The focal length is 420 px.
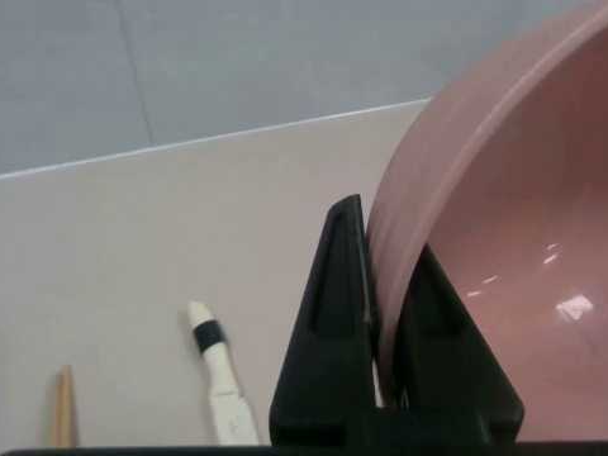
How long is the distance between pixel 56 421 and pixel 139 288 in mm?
140

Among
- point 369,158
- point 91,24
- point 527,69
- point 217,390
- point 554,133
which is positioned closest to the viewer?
point 527,69

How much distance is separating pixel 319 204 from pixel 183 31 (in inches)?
11.16

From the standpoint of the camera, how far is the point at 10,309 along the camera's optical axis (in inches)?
15.64

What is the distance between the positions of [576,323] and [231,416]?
0.823 ft

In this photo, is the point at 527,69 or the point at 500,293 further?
the point at 500,293

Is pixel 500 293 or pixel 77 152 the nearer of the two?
pixel 500 293

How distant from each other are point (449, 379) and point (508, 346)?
94mm

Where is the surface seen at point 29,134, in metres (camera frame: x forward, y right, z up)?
(0.553, -0.344, 0.117)

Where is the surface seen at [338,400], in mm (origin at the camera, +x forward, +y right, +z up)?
(65, 5, -27)

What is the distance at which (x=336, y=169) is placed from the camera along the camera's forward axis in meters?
0.619

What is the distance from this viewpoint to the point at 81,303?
405 millimetres

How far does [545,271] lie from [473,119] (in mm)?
103

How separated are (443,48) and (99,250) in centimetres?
66.6

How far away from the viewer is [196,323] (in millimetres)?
374

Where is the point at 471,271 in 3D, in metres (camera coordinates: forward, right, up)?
(0.145, 0.060, -0.016)

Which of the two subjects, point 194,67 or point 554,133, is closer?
point 554,133

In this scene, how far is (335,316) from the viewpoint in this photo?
8.0cm

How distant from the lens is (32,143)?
56.1 cm

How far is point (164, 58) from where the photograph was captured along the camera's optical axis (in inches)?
22.15

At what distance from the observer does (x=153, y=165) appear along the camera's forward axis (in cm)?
60.4

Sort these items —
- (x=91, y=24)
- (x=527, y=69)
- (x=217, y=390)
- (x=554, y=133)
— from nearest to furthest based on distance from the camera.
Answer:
1. (x=527, y=69)
2. (x=554, y=133)
3. (x=217, y=390)
4. (x=91, y=24)

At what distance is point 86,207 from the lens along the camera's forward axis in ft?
1.716
